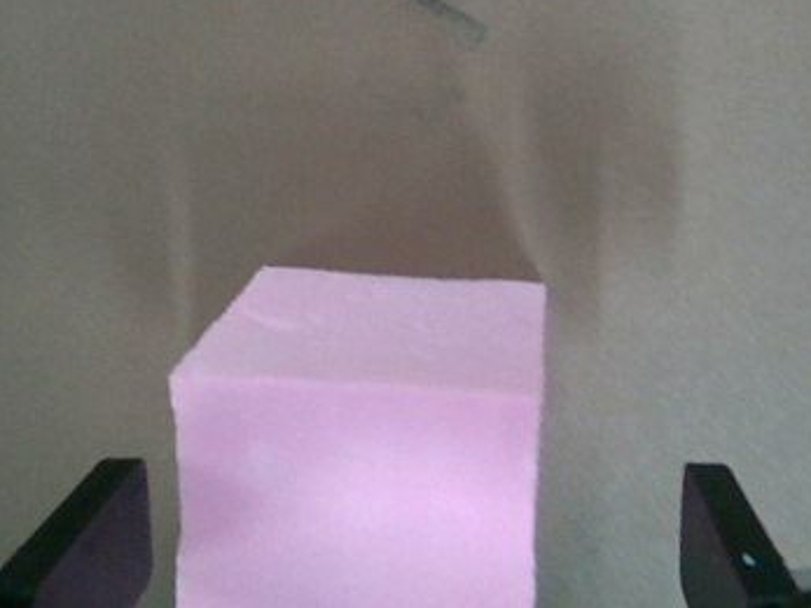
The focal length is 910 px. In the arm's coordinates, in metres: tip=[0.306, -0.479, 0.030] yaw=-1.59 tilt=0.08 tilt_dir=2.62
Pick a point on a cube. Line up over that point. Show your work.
Cube: pixel (361, 515)
Spot straight below the gripper: (415, 516)
Error right in the picture: about -0.006 m
Error up in the picture: about 0.011 m
Picture right, in the arm's axes = (cos(yaw), sin(yaw)) = (cos(-1.59), sin(-1.59)) = (-0.019, -1.000)
Picture up, in the arm's axes = (-sin(yaw), cos(yaw)) = (1.000, -0.019)
Move = error right * picture right + error up * picture up = -0.006 * (-0.019, -1.000) + 0.011 * (1.000, -0.019) = (0.011, 0.006) m
Goal = tip + move = (0.306, -0.479) + (0.011, 0.006) = (0.317, -0.473) m
Distance to move = sqrt(0.011^2 + 0.006^2) = 0.013 m
Lined up before the move (within 0.02 m)? 0.013 < 0.02, so yes
